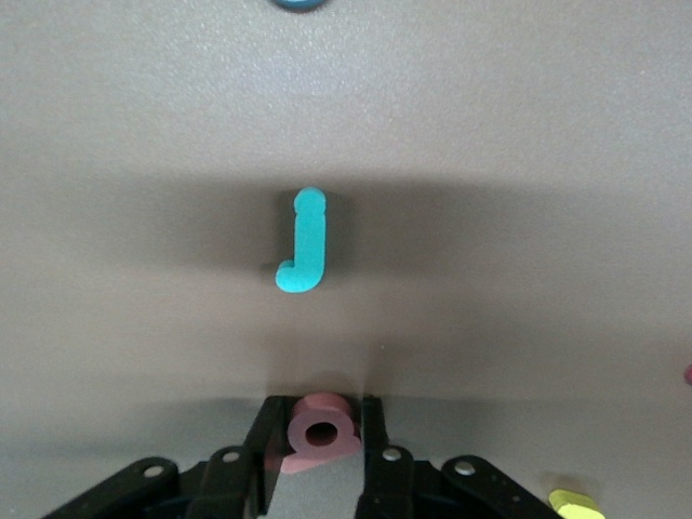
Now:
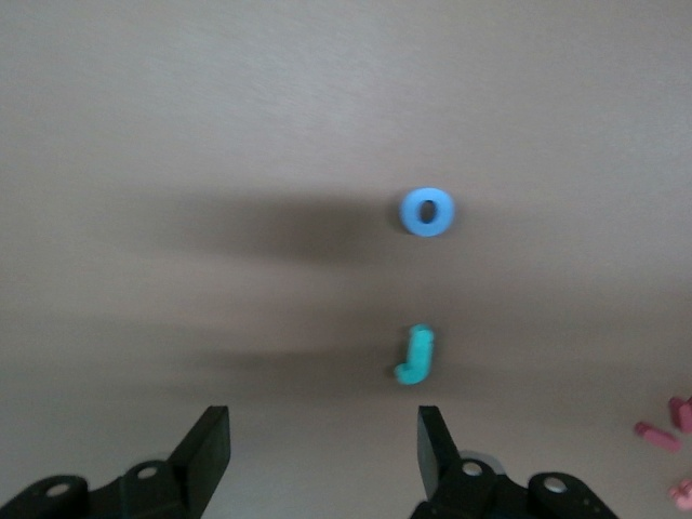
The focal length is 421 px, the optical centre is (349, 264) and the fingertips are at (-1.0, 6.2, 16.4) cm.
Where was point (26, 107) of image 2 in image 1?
out of view
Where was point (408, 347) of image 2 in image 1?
[295, 229]
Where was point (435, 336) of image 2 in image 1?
[327, 202]
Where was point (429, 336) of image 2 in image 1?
[320, 204]
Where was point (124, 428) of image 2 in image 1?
out of view
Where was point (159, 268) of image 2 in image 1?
out of view
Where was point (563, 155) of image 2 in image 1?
out of view
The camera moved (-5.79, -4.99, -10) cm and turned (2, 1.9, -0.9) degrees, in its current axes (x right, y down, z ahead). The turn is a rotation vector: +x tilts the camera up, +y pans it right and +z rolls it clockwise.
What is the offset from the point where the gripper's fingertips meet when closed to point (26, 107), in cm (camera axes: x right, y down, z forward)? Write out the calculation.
In image 1: out of view, so can't triangulate
Depth by eye ≈ 18.5 cm
Right of the camera ≈ -14.4 cm
Down from the camera ≈ -7.0 cm
From the fingertips = (right, down, depth) − fingertips = (-14.4, -7.0, 18.5) − (-1.0, 6.2, 16.4) = (-13.4, -13.2, 2.1) cm
Between the fingers? no
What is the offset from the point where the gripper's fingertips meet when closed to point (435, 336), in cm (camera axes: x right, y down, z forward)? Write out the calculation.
In image 1: (327, 202)
Lens distortion: small
With the camera's turn undone = (327, 202) rotated by (-2, -1.9, 0.9) degrees = (314, 216)
Disparity in x = 314 − 435 = -121 px
Pixels from centre = 314 − 349 = -35 px
Depth = (focal length × move right − pixels from centre × move ahead) ÷ disparity = (421 × (-5.79) − (-35) × (-10)) ÷ (-121) = (-2437.59 − 350) ÷ (-121) = -2787.59 ÷ (-121) = 23.0 cm
Right of the camera = (x − centre x) × depth ÷ focal length = (435 − 349) × 23.0 ÷ 421 = 4.7 cm
Down from the camera = (y − centre y) × depth ÷ focal length = (336 − 264) × 23.0 ÷ 421 = 3.9 cm
From the fingertips = (right, down, depth) − fingertips = (4.7, 3.9, 23.0) − (-1.0, 6.2, 16.4) = (5.7, -2.3, 6.6) cm
Between the fingers? no
